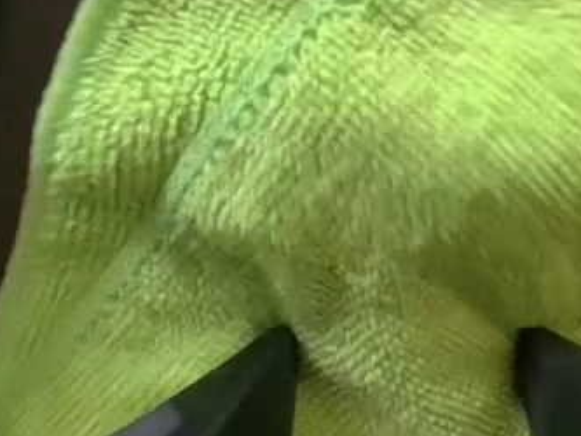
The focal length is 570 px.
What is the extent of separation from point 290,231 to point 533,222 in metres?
0.04

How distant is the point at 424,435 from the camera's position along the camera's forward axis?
0.10 metres

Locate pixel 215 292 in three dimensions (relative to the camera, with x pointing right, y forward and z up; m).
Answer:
(-0.013, 0.100, -0.013)

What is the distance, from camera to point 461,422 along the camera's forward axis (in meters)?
0.10

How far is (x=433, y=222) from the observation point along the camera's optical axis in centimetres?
8.6

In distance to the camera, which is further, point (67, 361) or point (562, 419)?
point (67, 361)

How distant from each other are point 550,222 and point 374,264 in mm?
28

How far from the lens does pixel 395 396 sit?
3.75 inches

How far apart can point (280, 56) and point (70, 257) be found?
49 millimetres

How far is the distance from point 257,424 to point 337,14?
59mm

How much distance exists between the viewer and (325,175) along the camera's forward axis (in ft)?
0.29

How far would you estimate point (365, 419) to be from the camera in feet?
0.33

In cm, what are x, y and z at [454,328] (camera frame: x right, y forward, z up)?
(2.8, 9.3, -1.9)

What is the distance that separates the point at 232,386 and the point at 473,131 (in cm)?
5.0

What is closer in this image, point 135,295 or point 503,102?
point 503,102

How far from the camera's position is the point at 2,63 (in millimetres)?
106

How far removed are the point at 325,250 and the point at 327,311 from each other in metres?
0.01

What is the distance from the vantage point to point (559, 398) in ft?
0.27

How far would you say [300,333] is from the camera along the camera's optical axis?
0.10 metres

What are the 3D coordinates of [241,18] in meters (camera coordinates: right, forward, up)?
(-0.007, 0.089, 0.030)

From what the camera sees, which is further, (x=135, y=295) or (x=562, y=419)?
(x=135, y=295)
